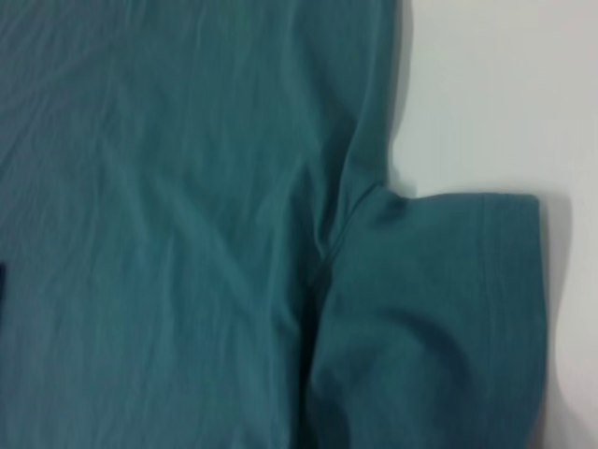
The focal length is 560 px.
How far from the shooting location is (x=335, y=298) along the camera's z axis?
0.874 feet

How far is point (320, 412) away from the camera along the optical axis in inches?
9.92

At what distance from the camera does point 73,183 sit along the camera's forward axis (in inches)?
17.36

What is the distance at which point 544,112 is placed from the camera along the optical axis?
239mm

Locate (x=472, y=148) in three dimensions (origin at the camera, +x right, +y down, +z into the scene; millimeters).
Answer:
(75, -35, 253)

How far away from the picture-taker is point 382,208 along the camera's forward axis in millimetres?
265

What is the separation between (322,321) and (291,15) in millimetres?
194

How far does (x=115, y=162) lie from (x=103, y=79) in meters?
0.091

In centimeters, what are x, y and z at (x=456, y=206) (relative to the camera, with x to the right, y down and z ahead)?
(6.6, -0.9, 24.6)

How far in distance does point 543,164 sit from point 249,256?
0.153m

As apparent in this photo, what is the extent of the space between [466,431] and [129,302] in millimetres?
224

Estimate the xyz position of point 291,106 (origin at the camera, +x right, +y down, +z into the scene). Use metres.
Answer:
(-0.008, -0.069, 0.326)

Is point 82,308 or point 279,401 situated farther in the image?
point 82,308

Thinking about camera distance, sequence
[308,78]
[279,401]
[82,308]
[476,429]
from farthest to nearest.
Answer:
[82,308] > [308,78] > [279,401] > [476,429]

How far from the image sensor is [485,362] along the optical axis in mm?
218

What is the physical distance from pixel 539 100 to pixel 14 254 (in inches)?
15.91

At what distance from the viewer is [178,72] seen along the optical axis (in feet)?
1.328

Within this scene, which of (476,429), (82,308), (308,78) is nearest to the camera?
(476,429)

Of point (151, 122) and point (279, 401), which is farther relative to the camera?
point (151, 122)

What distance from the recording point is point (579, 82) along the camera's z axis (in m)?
0.234

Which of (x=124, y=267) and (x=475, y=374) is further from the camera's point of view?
(x=124, y=267)

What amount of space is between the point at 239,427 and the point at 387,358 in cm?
8.5

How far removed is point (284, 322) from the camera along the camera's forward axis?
0.277 metres
